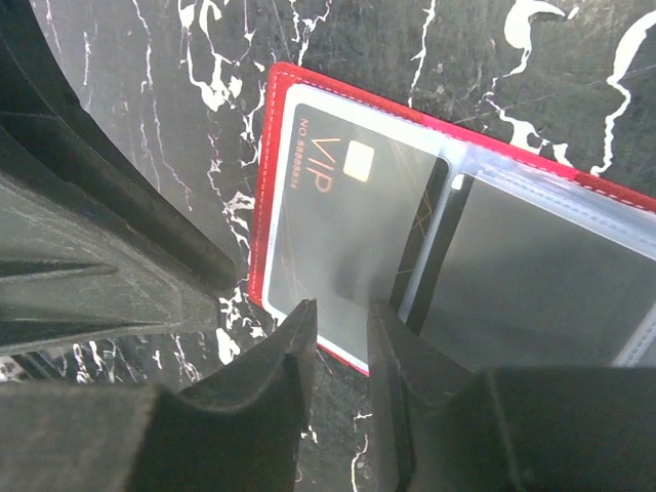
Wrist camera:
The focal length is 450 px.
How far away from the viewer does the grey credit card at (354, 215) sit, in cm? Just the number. 15
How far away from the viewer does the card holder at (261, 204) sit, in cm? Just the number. 18
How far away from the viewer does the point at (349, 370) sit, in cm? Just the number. 19
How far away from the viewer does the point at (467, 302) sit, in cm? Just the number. 13
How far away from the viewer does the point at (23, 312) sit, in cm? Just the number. 14
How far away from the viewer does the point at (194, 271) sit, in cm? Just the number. 16
